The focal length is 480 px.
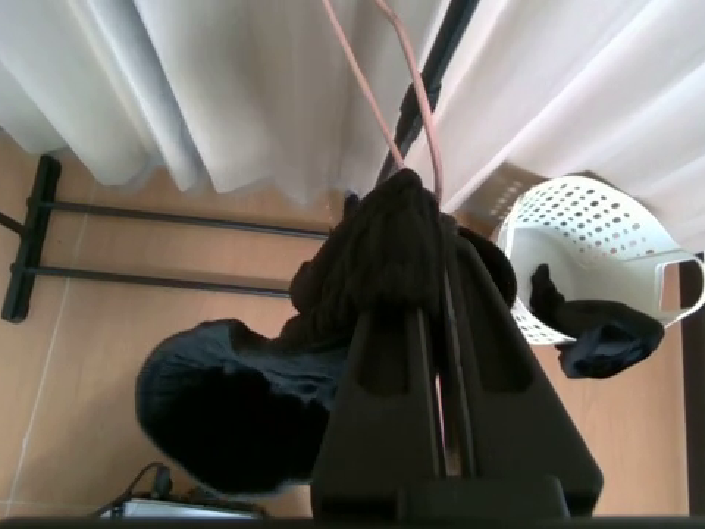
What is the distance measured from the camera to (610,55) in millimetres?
651

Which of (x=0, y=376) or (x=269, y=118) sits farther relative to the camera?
(x=0, y=376)

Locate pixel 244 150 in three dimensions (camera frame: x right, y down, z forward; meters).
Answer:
(-0.242, -0.257, 1.099)

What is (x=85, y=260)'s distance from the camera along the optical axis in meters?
1.213

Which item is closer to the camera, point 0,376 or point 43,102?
point 43,102

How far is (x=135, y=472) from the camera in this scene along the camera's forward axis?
112.0cm

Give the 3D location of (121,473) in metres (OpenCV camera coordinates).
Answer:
(-0.522, 0.475, 1.117)

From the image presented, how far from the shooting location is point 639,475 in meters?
1.244

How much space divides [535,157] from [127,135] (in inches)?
35.91

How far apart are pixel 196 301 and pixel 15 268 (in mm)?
409

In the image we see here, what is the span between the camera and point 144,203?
125.8cm

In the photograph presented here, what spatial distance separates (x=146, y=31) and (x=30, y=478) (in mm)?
984

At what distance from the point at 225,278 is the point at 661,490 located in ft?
4.282

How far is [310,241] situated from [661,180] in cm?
84.5

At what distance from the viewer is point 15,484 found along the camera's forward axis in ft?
3.577

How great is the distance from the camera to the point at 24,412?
3.691 ft

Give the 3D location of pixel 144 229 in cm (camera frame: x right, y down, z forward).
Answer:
(-52.2, -8.7, 124.5)

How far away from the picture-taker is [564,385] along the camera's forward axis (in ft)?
4.200

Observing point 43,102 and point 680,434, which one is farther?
point 680,434

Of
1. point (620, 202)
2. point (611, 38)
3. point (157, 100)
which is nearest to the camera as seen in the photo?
point (611, 38)

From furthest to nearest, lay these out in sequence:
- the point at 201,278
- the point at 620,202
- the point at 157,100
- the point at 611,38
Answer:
the point at 201,278 > the point at 620,202 > the point at 157,100 > the point at 611,38

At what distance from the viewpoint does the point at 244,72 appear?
32.95 inches

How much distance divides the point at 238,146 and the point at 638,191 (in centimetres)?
91.1
